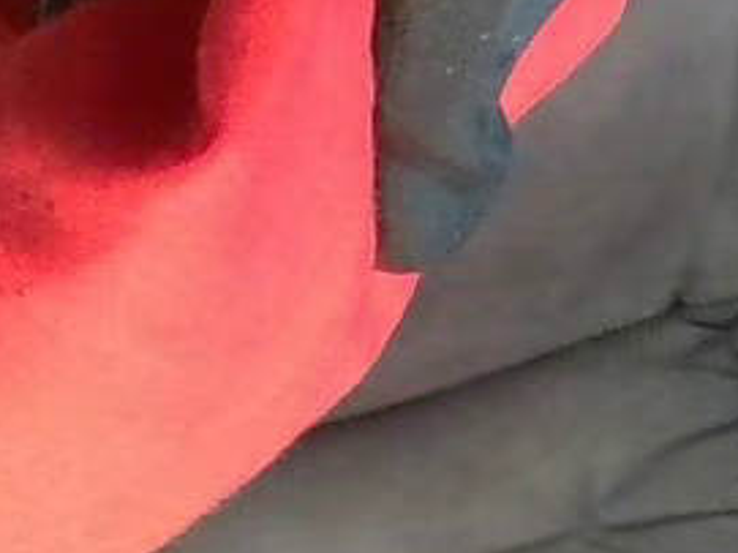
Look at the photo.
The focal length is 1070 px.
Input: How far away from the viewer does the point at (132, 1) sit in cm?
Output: 6.1 centimeters
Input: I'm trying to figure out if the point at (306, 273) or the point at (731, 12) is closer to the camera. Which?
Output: The point at (306, 273)
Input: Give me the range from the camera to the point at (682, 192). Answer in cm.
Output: 71.9 centimeters
